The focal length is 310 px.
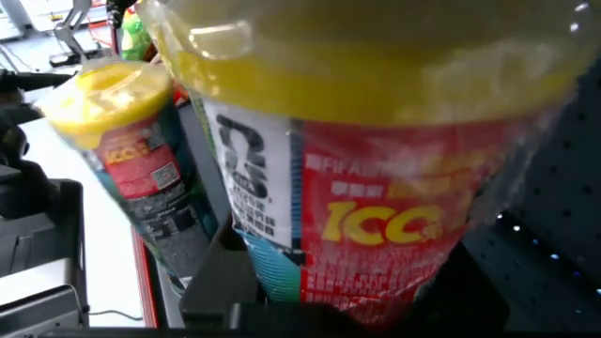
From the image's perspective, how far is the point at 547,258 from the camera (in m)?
0.274

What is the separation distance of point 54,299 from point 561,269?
0.605 metres

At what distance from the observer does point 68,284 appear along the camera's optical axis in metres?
0.442

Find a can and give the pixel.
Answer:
(376, 216)

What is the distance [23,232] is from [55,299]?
148mm

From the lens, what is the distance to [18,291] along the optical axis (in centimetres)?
42.6

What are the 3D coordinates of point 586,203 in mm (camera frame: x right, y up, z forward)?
(234, -29, 247)

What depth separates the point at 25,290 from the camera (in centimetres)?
42.8

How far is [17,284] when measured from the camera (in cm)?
43.4

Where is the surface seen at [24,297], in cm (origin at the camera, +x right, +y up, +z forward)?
(-37.6, -17.8, 42.2)

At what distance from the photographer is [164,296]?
30.2cm

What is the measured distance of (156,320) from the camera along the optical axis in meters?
0.287

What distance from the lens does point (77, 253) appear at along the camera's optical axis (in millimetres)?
487

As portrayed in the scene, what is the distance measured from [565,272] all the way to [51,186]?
2.373 ft

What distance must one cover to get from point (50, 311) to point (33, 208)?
7.28 inches
